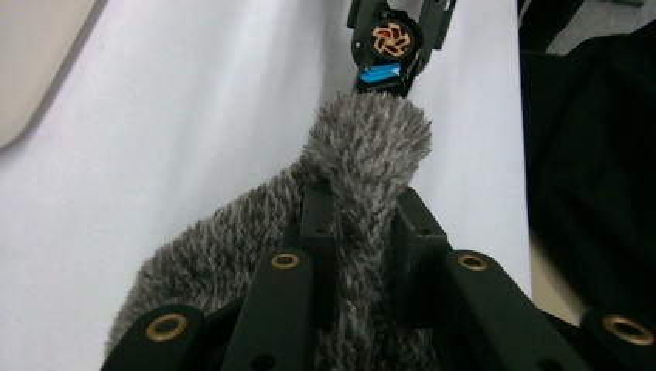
Quick one: depth of the grey fuzzy cloth at (364, 139)? A rough figure will do. Answer in a sentence.

From the lens, the grey fuzzy cloth at (364, 139) is about 9cm away.

Tell me: pixel (110, 45) or pixel (410, 294), which is nearer the camera? Answer in a sentence.

Measured from the camera, the closer of pixel (110, 45) and pixel (410, 294) is pixel (410, 294).

Which is nearest the camera out of pixel (237, 153) and pixel (633, 25)? Answer in a sentence.

Out of pixel (237, 153) and pixel (633, 25), closest to the camera is pixel (237, 153).

